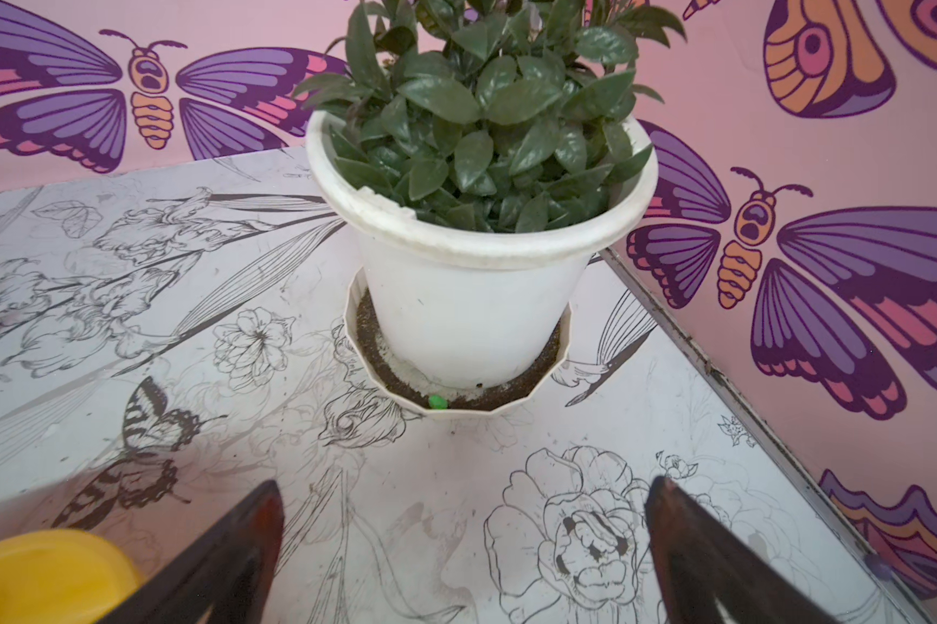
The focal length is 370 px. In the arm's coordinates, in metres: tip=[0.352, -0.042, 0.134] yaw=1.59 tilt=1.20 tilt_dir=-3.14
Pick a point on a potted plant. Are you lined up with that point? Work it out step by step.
Potted plant: at (469, 289)
Where the gripper would land if lowered vertically: (456, 576)
Error right in the image: about 0.003 m
Error up in the image: about 0.083 m
Image right, in the arm's axes = (cos(yaw), sin(yaw)) = (cos(1.59), sin(1.59)) = (-0.019, 1.000)
Image up, in the arm's axes = (-sin(yaw), cos(yaw)) = (-1.000, -0.019)
Move = error right * image right + error up * image up = 0.003 * (-0.019, 1.000) + 0.083 * (-1.000, -0.019) = (-0.083, 0.001) m
Goal = tip + move = (0.352, -0.042) + (-0.083, 0.001) = (0.269, -0.041) m
Length of the move = sqrt((-0.083)^2 + 0.001^2) = 0.083 m
Lined up (within 0.02 m)? 0.083 >= 0.02, so no
